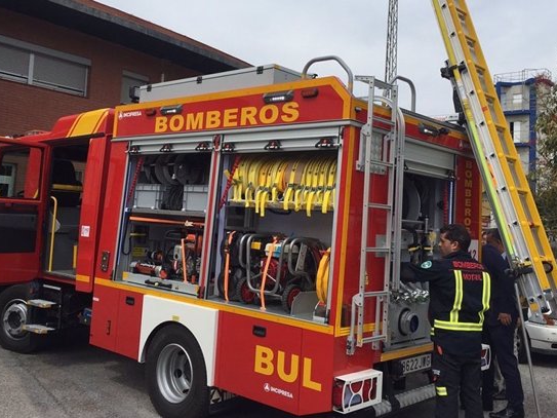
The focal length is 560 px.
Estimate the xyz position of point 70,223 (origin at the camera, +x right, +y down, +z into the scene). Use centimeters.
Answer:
(-256, 18, 682)

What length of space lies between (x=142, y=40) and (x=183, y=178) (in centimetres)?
1271

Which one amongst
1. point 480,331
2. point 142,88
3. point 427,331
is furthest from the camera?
point 142,88

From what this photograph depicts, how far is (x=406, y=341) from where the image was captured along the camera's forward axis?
4.36 metres

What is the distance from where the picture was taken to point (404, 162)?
4323 mm

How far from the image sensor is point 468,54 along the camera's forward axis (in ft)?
16.1

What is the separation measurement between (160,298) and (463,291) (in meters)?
2.51

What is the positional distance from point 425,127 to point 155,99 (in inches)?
101

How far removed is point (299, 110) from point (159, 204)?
1958 mm

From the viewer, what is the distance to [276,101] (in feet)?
13.6

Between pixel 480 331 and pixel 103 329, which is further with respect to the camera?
pixel 103 329

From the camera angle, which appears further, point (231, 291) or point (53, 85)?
point (53, 85)

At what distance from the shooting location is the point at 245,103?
4.39 m

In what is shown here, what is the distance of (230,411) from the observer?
4874 mm

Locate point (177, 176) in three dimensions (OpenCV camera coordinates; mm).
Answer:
(-937, -306, 5177)

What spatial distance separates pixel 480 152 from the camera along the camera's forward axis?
4.71 meters

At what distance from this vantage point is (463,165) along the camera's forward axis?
511cm

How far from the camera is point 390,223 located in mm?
3965

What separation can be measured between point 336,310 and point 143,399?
253 cm

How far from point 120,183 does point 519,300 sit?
3719 mm

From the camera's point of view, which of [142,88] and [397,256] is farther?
[142,88]

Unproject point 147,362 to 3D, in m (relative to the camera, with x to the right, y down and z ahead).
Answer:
(-1.16, 1.35, 4.90)

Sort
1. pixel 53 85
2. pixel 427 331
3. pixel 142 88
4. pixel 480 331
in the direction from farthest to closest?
pixel 53 85 → pixel 142 88 → pixel 427 331 → pixel 480 331
